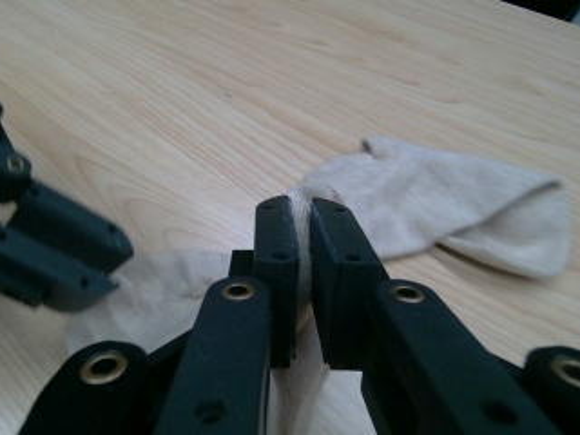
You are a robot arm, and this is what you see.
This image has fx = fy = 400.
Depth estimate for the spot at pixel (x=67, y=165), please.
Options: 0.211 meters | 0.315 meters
0.211 meters
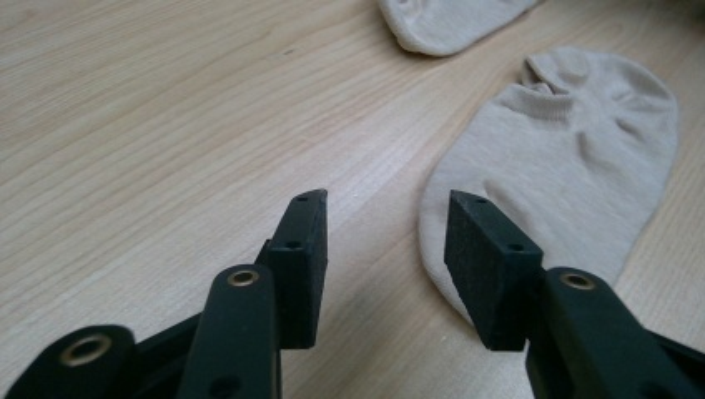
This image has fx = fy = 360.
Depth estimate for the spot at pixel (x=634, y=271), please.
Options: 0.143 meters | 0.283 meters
0.143 meters
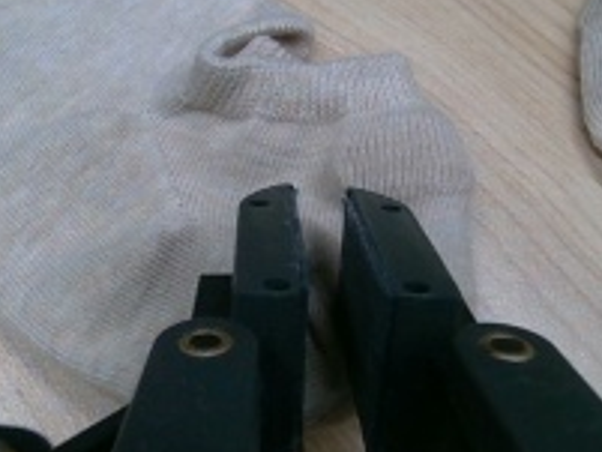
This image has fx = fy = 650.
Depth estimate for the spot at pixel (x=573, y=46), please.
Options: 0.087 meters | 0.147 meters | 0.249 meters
0.147 meters
